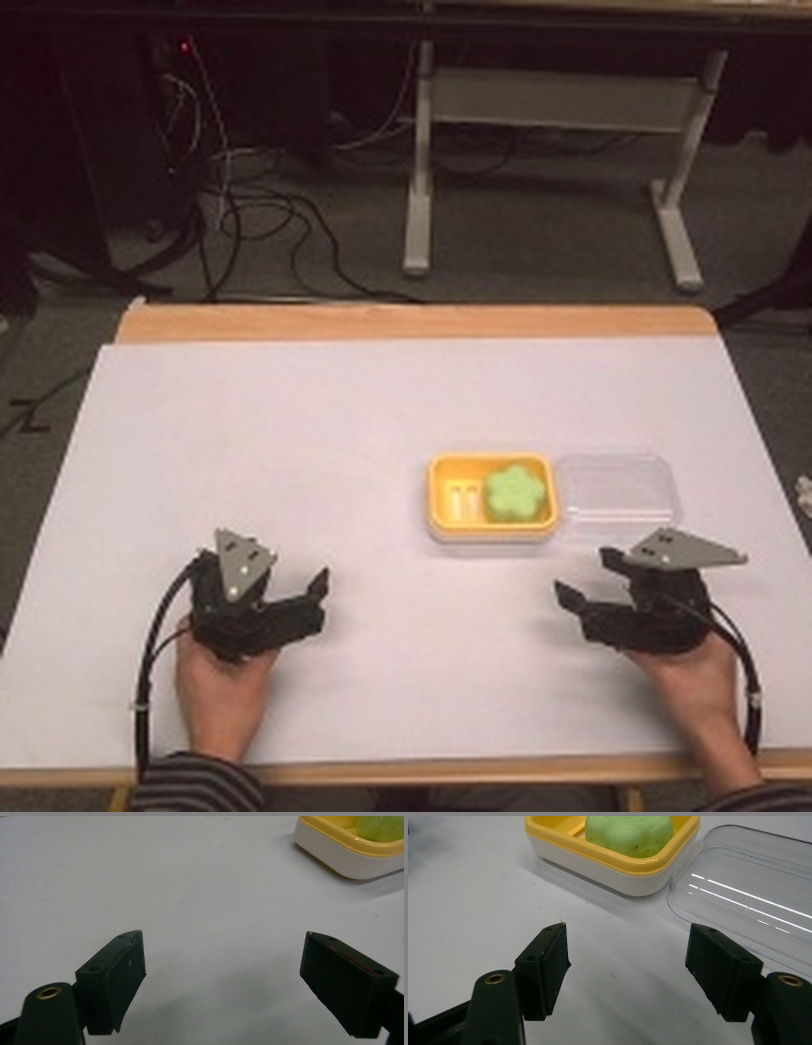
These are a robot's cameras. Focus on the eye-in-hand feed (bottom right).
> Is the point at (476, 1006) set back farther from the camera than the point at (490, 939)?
No.
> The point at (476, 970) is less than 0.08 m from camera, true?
No.
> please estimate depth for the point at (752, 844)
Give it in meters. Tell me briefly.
Roughly 0.186 m.
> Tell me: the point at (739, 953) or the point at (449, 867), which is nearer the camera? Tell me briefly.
The point at (739, 953).
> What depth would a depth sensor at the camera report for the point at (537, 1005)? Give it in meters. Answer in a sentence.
The camera is 0.070 m from the point at (537, 1005).
